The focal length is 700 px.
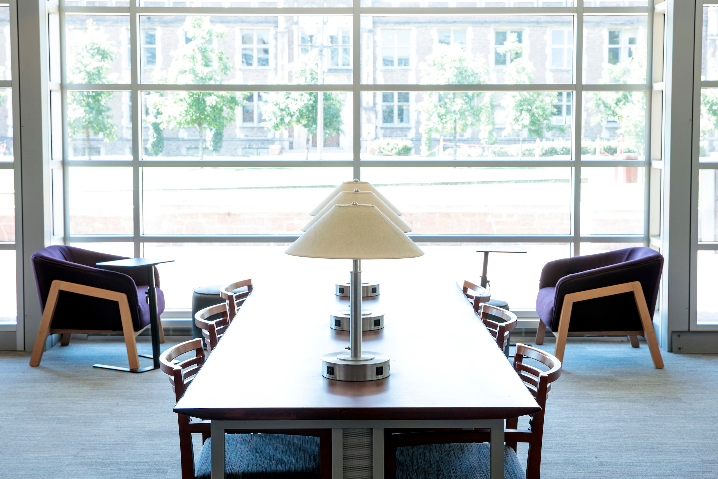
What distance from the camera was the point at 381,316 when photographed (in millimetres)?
3221

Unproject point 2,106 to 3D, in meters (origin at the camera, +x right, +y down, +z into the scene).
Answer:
(-3.02, -1.13, 5.91)

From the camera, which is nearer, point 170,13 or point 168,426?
point 168,426

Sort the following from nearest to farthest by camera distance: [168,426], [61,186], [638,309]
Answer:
[168,426] < [638,309] < [61,186]

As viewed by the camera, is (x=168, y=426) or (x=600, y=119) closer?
(x=168, y=426)

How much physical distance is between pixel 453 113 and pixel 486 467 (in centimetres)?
435

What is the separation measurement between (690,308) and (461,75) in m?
2.82

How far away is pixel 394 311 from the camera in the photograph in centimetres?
361

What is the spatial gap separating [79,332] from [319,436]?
349cm

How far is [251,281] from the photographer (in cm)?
538

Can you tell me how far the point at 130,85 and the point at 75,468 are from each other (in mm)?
3701

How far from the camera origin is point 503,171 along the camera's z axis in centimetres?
640

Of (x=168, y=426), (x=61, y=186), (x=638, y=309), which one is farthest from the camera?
(x=61, y=186)

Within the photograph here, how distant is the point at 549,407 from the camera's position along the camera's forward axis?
14.8 ft

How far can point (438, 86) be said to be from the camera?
6298mm

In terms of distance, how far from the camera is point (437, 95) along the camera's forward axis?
6360 mm

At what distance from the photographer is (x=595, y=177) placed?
20.9 feet

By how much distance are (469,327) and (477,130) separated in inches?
136

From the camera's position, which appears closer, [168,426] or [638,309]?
[168,426]

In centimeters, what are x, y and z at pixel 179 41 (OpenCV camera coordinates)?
(-161, -178, 627)

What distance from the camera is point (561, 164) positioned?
6.35 meters

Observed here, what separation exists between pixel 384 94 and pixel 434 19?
808 mm

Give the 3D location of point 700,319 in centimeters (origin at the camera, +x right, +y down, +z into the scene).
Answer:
(295, 69, 603)
